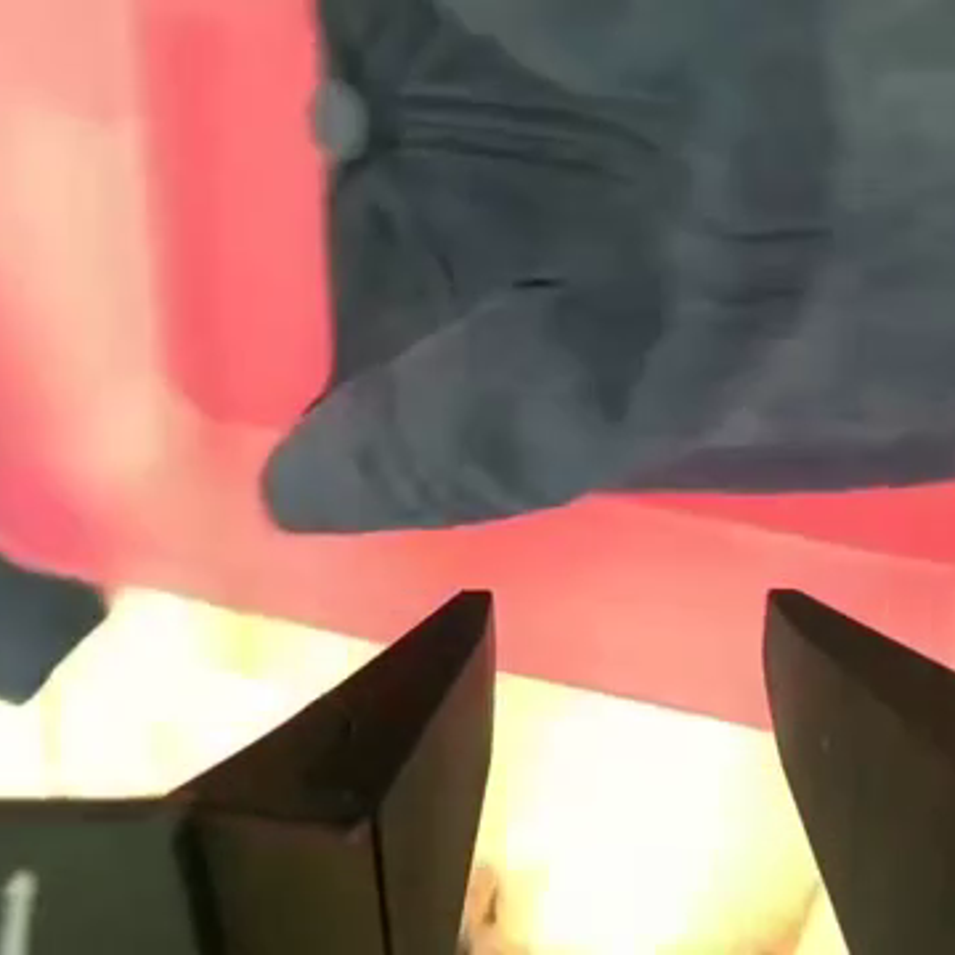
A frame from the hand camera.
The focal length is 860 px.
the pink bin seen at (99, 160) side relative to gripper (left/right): Left
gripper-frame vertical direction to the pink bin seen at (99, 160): Up
